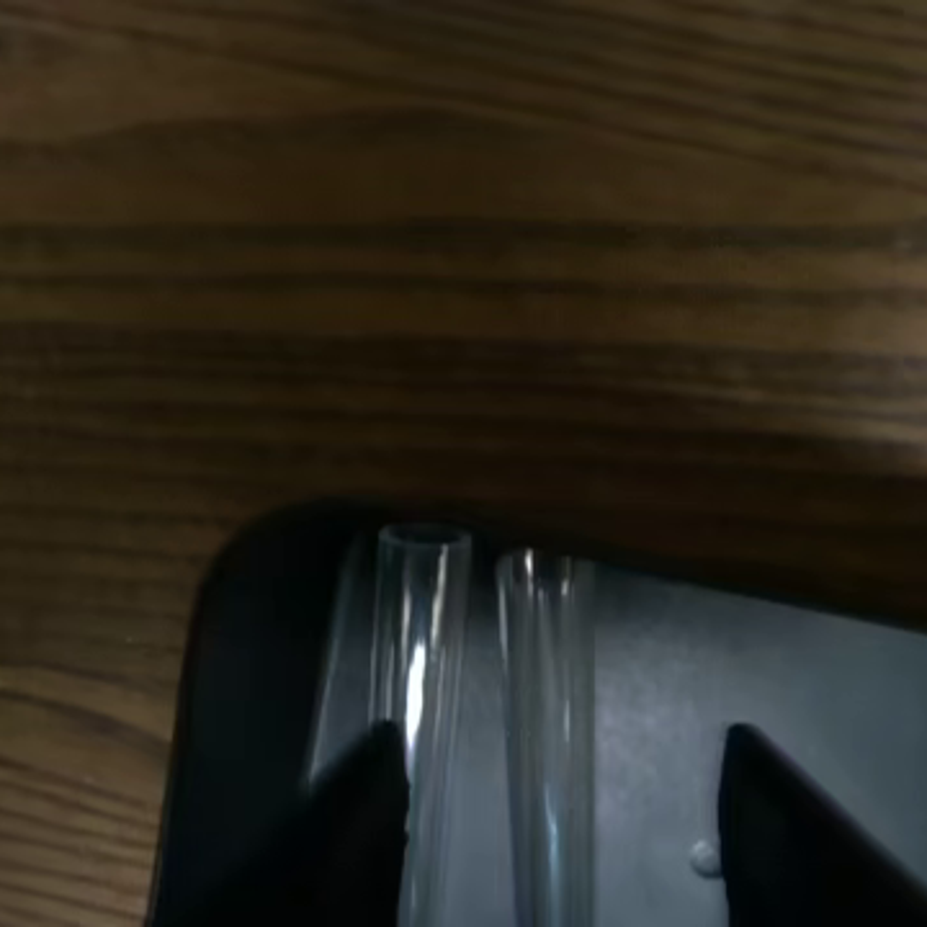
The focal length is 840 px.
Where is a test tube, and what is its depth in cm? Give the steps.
Location: (542, 578)
Edge pixels: (507, 740), (592, 737)
Span in pixels = sqrt((592 - 507)^2 + (740 - 737)^2) = 85 px
Actual span: about 1.7 cm
Depth = focal length * actual span / span in pixels = 840 * 1.7 / 85 = 16.8 cm
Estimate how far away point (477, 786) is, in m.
0.164
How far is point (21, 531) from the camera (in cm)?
16.5
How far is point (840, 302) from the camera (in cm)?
15.5
